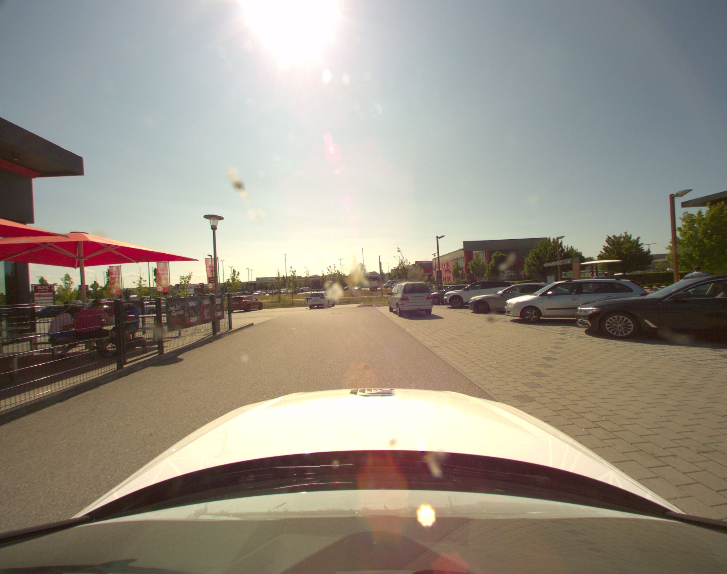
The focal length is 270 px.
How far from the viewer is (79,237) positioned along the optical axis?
6221mm

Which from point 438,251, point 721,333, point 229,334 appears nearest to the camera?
point 721,333

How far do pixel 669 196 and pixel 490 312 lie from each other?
1229cm

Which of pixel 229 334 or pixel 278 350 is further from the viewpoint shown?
pixel 229 334

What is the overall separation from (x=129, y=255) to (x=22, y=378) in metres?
5.07

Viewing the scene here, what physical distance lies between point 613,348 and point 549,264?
2456 cm

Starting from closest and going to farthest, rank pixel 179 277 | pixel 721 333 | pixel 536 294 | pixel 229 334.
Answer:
pixel 721 333 < pixel 229 334 < pixel 536 294 < pixel 179 277

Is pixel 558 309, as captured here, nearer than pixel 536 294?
Yes

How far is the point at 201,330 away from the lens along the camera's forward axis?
9877 millimetres

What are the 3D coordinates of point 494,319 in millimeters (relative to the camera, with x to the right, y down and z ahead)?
(5164, 1372, 11153)

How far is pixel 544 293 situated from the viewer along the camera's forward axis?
966 cm

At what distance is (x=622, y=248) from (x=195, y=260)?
146ft

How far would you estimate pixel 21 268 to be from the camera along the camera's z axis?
9.32 meters

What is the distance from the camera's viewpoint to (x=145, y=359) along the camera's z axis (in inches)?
225

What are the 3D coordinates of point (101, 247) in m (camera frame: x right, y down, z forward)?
(-8.07, -1.12, 8.23)

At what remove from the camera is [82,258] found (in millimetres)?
7386

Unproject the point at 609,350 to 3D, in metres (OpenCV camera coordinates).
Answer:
(5.06, 1.34, 5.71)

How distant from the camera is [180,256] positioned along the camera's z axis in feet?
28.5

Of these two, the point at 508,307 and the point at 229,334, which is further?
the point at 508,307

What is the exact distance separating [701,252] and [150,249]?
25.2 meters

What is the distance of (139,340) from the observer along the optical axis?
639 centimetres

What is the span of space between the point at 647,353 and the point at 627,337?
1.66m

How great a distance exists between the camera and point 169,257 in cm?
912
